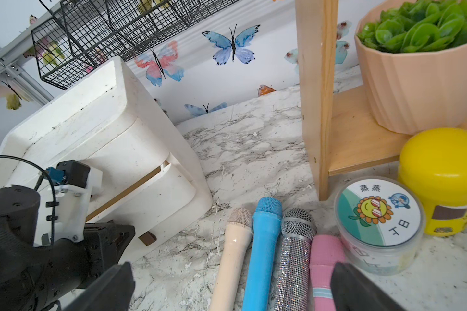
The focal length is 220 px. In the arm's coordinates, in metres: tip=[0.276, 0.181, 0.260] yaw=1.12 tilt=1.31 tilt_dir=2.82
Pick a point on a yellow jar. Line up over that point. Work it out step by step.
Yellow jar: at (449, 161)
Spot straight below the gripper: below the image
Error right in the image ≈ 0.175 m
Error up in the image ≈ 0.115 m
Image right, in the arm's axes = (cos(yaw), sin(yaw)) = (cos(1.12), sin(1.12)) = (0.436, 0.900)
Image up, in the arm's axes = (-sin(yaw), cos(yaw)) = (-0.900, 0.436)
Move = error right × image right + error up × image up = 0.175 × (0.436, 0.900) + 0.115 × (-0.900, 0.436) = (-0.027, 0.208) m
Goal = tip + move = (0.276, 0.181) + (-0.027, 0.208) = (0.249, 0.389) m
Length of the move = √((-0.027)² + 0.208²) = 0.210 m
Lined up before the move (within 0.02 m)? 0.210 ≥ 0.02, so no
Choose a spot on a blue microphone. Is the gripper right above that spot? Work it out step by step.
Blue microphone: at (268, 214)
Spot straight below the gripper: below the image
Error right in the image ≈ -0.024 m
Error up in the image ≈ 0.154 m
Image right, in the arm's axes = (cos(yaw), sin(yaw)) = (cos(1.12), sin(1.12)) = (0.436, 0.900)
Image up, in the arm's axes = (-sin(yaw), cos(yaw)) = (-0.900, 0.436)
Move = error right × image right + error up × image up = -0.024 × (0.436, 0.900) + 0.154 × (-0.900, 0.436) = (-0.149, 0.046) m
Goal = tip + move = (0.276, 0.181) + (-0.149, 0.046) = (0.127, 0.227) m
Length of the move = √((-0.149)² + 0.046²) = 0.156 m
Lined up (within 0.02 m)? 0.156 ≥ 0.02, so no
